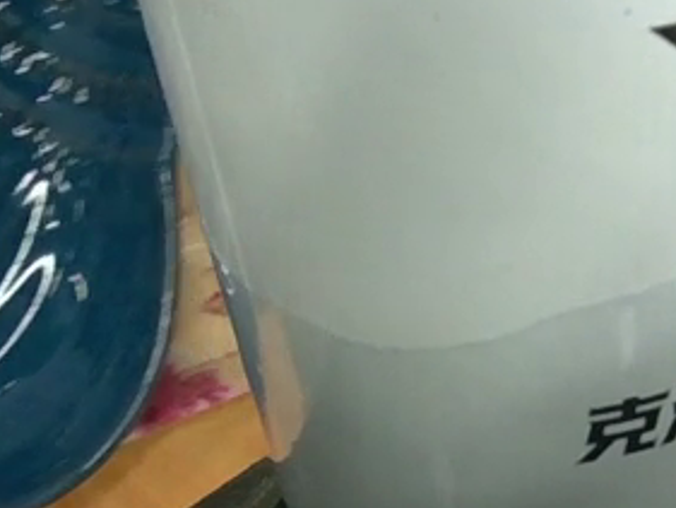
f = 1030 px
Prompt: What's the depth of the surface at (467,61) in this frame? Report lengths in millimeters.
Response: 66 mm

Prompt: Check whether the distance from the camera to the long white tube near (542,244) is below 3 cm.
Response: no

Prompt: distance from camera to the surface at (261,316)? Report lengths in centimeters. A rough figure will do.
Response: 9 cm

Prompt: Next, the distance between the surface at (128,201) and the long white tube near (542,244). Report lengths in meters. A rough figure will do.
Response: 0.21 m

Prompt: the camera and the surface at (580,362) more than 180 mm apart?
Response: no

